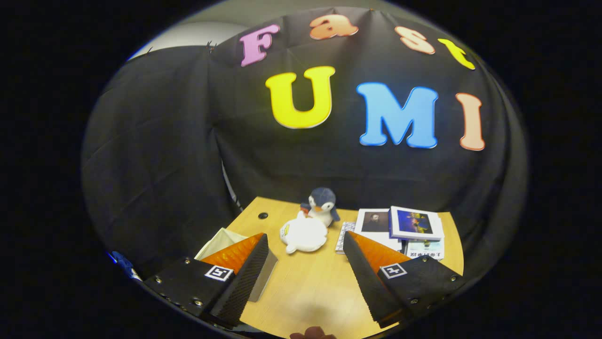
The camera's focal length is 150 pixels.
depth gap pixel [239, 135] vs the grey flat panel seen at [265, 275] = 47.1 cm
the penguin plush seen at [322, 203] camera range = 55.5 cm
measured depth of the white plush toy seen at [305, 234] = 51.8 cm
distance camera to the wooden table seen at [311, 282] = 40.8 cm
distance the white plush toy seen at [305, 234] to pixel [226, 207] = 90.2 cm
Euclidean distance the grey flat panel seen at [265, 275] to the penguin plush seen at [322, 203] = 37.0 cm
